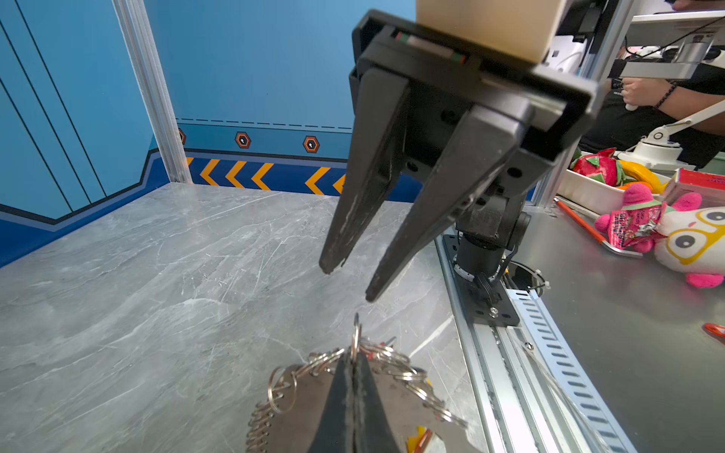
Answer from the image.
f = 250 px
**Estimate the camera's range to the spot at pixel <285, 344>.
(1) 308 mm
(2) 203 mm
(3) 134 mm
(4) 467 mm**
1

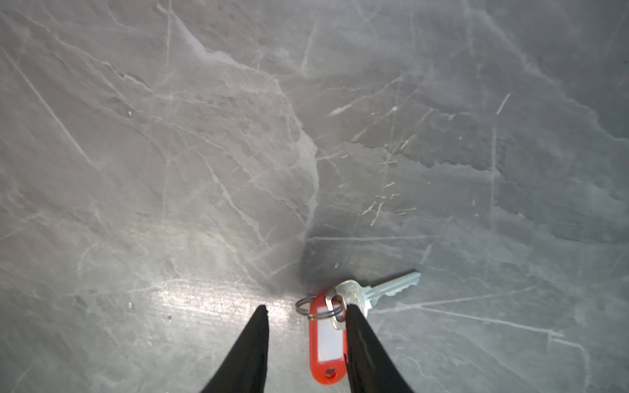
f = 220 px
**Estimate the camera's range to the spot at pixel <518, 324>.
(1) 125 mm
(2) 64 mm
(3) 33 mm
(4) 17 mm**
1

